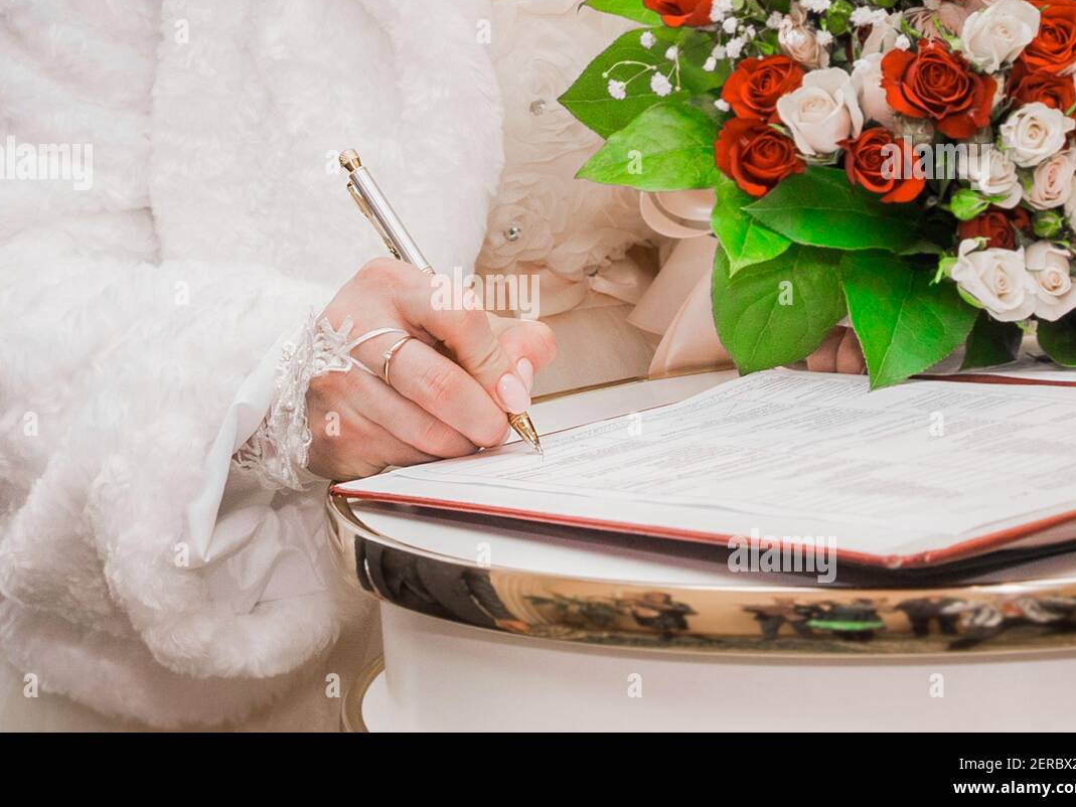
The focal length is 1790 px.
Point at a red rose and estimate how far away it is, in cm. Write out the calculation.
Position in the image: (938, 88)
Edge pixels: (882, 59), (987, 114)
Size in pixels = sqrt((987 - 882)^2 + (114 - 59)^2) = 119 px
Physical size ≈ 4.5 cm
Distance = focal length * physical size / size in pixels = 1790 * 4.5 / 119 = 67.7 cm
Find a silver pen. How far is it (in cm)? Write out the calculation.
Position in the image: (406, 252)
Edge pixels: (340, 152), (542, 451)
Size in pixels = sqrt((542 - 340)^2 + (451 - 152)^2) = 361 px
Physical size ≈ 14.2 cm
Distance = focal length * physical size / size in pixels = 1790 * 14.2 / 361 = 70.4 cm
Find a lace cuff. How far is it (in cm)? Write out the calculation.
Position in the image: (292, 404)
Edge pixels: (259, 482), (345, 318)
Size in pixels = sqrt((345 - 259)^2 + (482 - 318)^2) = 185 px
Physical size ≈ 7.1 cm
Distance = focal length * physical size / size in pixels = 1790 * 7.1 / 185 = 68.7 cm
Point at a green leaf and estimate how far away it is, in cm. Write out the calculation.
Position in the image: (836, 213)
Edge pixels: (750, 204), (918, 230)
Size in pixels = sqrt((918 - 750)^2 + (230 - 204)^2) = 170 px
Physical size ≈ 6.7 cm
Distance = focal length * physical size / size in pixels = 1790 * 6.7 / 170 = 70.5 cm
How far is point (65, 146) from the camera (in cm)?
82.9
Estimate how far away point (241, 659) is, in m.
0.73
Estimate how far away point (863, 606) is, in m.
0.52
